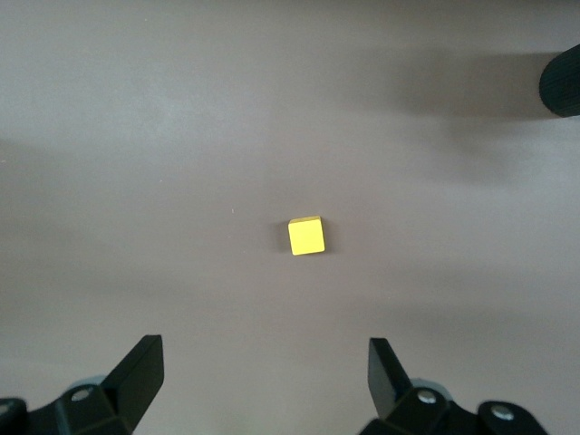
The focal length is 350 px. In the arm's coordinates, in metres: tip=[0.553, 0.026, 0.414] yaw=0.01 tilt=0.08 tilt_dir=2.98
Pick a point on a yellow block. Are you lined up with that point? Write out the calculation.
Yellow block: at (306, 239)
Going straight down, the gripper lands at: (301, 233)
Gap right in the image: about 0.008 m
Gap up in the image: about -0.011 m
Image right, in the arm's axes = (cos(yaw), sin(yaw)) = (cos(0.01), sin(0.01)) = (1.000, 0.010)
Image up, in the arm's axes = (-sin(yaw), cos(yaw)) = (-0.010, 1.000)
Move = gap right * image right + gap up * image up = 0.008 * (1.000, 0.010) + (-0.011) * (-0.010, 1.000) = (0.008, -0.011) m
Target = tip + move = (0.553, 0.026) + (0.008, -0.011) = (0.561, 0.015) m
Length of the move = sqrt(0.008^2 + (-0.011)^2) = 0.014 m
Lined up (within 0.02 m)? 0.014 < 0.02, so yes
